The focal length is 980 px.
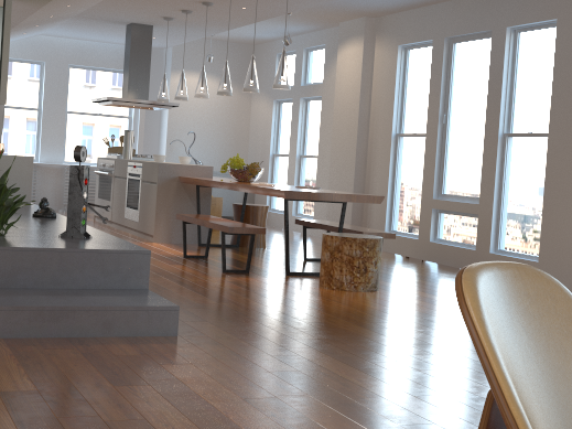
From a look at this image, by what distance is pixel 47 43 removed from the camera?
14.4 metres

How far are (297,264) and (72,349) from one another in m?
4.62

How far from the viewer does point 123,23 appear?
1234cm

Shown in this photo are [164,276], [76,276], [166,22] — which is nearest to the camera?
[76,276]

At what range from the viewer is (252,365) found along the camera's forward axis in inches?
172

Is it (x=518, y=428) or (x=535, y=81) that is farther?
(x=535, y=81)

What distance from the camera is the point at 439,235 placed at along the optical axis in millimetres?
10138

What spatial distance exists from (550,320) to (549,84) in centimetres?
704

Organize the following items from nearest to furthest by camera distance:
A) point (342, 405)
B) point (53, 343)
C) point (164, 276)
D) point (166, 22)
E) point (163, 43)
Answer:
point (342, 405)
point (53, 343)
point (164, 276)
point (166, 22)
point (163, 43)

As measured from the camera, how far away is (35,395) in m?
3.62

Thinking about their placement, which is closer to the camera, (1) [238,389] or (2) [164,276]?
(1) [238,389]

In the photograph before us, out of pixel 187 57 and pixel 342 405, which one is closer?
pixel 342 405

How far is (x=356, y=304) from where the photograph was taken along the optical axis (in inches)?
258

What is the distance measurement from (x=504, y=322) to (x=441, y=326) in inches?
159

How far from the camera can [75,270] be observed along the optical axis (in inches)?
211

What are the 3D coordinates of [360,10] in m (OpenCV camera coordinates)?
(0.85, -2.31, 11.02)

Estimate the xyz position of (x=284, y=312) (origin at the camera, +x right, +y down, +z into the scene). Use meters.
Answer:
(-0.01, 0.60, 6.00)

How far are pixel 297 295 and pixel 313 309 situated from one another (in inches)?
25.4

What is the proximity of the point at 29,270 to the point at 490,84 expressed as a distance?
541 cm

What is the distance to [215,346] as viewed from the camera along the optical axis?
4.76 meters

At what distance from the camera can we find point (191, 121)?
14.8 metres

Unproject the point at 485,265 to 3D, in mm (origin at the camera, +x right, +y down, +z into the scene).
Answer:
(394, 100, 1917)

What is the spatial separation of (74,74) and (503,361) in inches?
539
